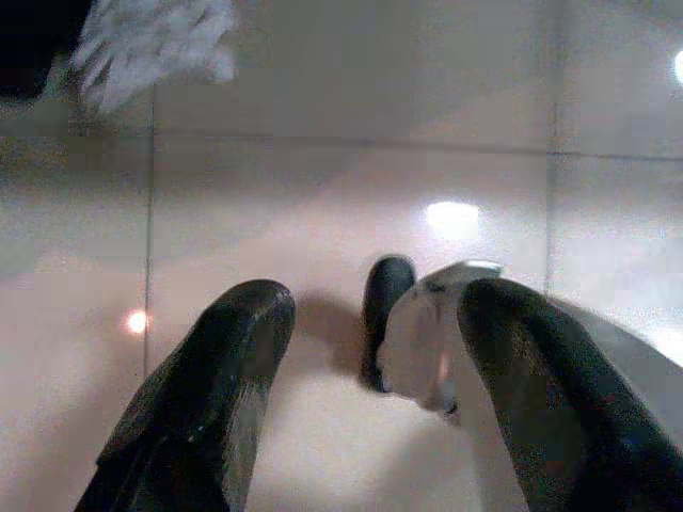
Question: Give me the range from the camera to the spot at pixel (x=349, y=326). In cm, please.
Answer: 61.1 centimetres

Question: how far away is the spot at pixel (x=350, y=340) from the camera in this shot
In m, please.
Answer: 0.611 metres

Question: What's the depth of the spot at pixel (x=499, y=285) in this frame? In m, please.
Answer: 0.093 metres

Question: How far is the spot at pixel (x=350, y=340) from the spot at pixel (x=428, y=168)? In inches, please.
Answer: 10.5 inches

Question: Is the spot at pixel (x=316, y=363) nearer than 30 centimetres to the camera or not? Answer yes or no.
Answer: no

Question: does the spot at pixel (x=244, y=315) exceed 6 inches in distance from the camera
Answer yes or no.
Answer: no

